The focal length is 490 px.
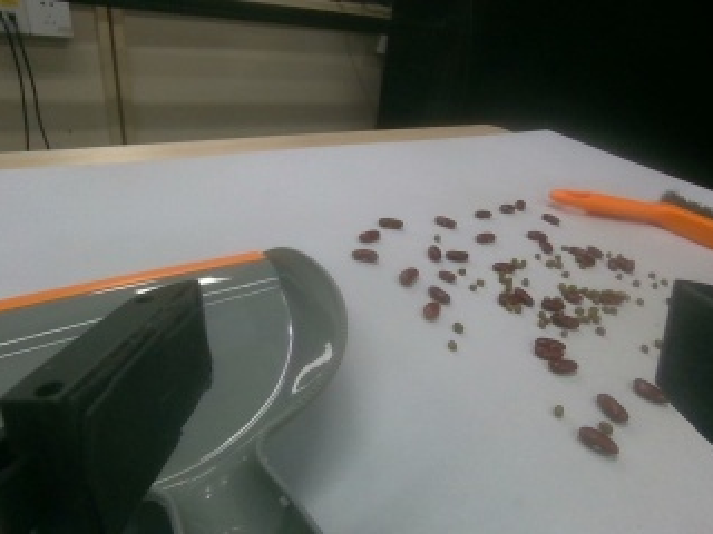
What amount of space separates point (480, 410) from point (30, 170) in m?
0.343

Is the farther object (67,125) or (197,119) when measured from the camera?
(197,119)

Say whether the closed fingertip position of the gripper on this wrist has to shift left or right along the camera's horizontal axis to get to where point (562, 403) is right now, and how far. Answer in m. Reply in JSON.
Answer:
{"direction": "right", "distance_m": 0.078}

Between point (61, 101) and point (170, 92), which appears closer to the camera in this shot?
point (61, 101)

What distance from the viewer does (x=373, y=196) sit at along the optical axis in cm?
39.4

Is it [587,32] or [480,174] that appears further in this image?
[587,32]

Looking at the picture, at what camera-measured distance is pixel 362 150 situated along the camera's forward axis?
0.494 m

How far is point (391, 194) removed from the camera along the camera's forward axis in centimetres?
40.2

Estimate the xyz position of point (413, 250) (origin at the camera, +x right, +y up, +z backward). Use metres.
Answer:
(0.039, 0.011, -0.325)

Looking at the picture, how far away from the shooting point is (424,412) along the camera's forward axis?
202 millimetres

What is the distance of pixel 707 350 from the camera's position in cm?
7.5

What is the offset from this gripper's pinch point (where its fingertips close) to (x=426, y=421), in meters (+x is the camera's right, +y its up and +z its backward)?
(0.012, -0.056, -0.084)

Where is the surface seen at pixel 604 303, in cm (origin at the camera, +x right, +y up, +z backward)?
(15.6, -2.3, -29.4)

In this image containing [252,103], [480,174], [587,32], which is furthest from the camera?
[252,103]

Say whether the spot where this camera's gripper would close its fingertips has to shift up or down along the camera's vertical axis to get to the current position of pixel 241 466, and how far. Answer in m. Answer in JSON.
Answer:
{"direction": "down", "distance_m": 0.061}

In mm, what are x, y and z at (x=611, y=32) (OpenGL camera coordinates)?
(492, 453, -898)

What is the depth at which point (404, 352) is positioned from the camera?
233 millimetres

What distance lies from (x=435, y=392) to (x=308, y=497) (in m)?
0.074

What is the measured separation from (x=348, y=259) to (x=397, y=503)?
6.47 inches

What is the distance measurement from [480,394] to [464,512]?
60 millimetres

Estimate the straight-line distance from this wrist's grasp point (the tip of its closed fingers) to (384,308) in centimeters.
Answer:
15.0

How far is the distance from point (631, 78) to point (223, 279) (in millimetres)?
912

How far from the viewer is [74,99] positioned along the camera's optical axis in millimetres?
1275

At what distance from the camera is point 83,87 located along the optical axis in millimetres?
1280

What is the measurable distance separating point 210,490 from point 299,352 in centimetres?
7.5

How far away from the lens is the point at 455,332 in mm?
252

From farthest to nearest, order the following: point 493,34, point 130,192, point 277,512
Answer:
point 493,34
point 130,192
point 277,512
